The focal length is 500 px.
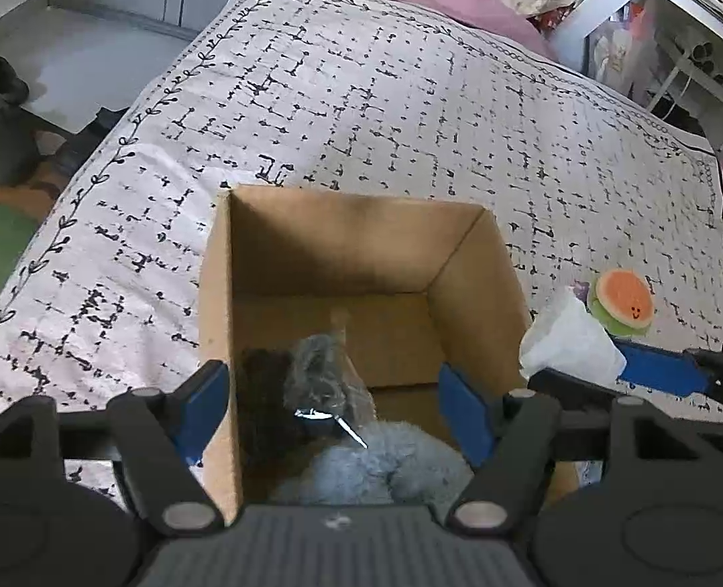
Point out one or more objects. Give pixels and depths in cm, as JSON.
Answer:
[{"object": "cardboard box", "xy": [341, 232], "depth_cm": 28.3}, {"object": "blue-grey plush", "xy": [374, 465], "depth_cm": 21.7}]

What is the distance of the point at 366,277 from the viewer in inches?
12.66

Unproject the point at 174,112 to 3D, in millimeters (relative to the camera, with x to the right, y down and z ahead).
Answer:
(-157, -151, 380)

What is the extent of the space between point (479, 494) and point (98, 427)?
0.226 feet

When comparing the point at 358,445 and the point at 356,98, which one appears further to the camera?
the point at 356,98

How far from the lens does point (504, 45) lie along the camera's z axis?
0.638 meters

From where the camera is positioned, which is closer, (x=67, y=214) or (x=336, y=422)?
(x=336, y=422)

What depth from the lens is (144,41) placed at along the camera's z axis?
3.882ft

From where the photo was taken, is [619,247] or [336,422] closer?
[336,422]

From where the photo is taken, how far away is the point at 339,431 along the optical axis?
0.229m

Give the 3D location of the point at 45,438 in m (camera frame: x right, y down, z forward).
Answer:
(-0.054, 0.026, 0.071)

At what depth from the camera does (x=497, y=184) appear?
1.528 feet

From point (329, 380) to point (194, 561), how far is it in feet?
0.615

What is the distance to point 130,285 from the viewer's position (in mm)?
291

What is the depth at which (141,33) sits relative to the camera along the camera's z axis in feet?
3.936

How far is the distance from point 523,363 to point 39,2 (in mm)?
1671

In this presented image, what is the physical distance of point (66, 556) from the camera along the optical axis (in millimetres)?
47

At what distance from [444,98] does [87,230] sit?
15.76 inches
